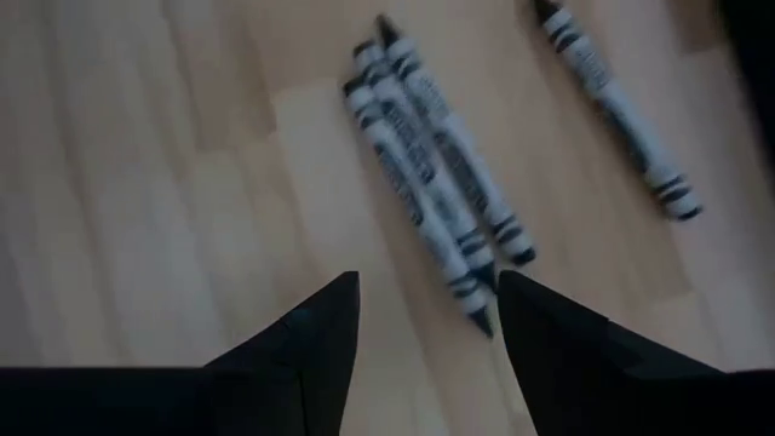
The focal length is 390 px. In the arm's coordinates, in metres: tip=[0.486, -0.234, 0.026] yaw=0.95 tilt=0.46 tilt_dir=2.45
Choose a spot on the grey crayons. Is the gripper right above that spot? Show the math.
Grey crayons: at (430, 170)
Spot straight below the gripper: (423, 283)
Offset right in the image ≈ 0.001 m
Offset up in the image ≈ 0.035 m
Image right, in the arm's axes = (cos(yaw), sin(yaw)) = (cos(0.95), sin(0.95)) = (0.582, 0.813)
Image up, in the arm's axes = (-sin(yaw), cos(yaw)) = (-0.813, 0.582)
Move = offset right * image right + offset up * image up = 0.001 * (0.582, 0.813) + 0.035 * (-0.813, 0.582) = (-0.028, 0.021) m
New position = tip + move = (0.486, -0.234) + (-0.028, 0.021) = (0.458, -0.213) m
Length of the move = sqrt((-0.028)^2 + 0.021^2) = 0.035 m
Lined up (within 0.02 m)? 0.035 >= 0.02, so no
